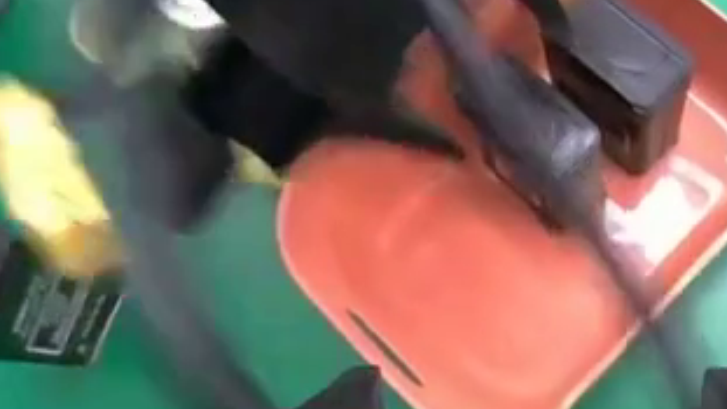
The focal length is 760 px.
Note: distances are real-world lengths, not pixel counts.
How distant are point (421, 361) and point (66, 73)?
280 mm

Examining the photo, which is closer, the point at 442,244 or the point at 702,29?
the point at 702,29

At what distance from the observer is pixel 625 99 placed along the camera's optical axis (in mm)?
279

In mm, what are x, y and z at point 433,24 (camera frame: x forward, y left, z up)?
(162, -15, 37)

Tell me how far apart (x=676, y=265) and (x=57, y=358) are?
11.95 inches

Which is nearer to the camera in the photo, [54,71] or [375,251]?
[375,251]

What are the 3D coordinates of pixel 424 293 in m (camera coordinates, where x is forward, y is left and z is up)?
(0.370, -0.031, -0.044)

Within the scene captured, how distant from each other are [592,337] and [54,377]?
11.25 inches

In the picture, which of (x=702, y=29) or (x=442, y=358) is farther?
(x=442, y=358)

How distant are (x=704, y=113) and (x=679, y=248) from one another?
2.63 inches

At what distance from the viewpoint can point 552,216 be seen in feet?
1.152

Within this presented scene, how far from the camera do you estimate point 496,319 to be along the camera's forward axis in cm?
35.5

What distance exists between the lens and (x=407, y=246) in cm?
37.8

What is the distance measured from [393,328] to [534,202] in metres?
0.089

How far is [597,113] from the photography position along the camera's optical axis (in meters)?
0.314

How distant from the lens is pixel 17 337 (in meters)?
0.369

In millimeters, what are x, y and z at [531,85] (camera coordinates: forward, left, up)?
(292, -66, 46)

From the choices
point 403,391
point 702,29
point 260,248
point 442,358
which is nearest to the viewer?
point 403,391

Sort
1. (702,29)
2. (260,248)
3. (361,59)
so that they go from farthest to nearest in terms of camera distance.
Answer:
(260,248), (702,29), (361,59)

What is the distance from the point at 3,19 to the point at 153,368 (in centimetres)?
23.9

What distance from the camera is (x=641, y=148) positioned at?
0.310 meters

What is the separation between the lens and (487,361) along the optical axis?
13.84 inches

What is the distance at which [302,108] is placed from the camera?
22.5 cm
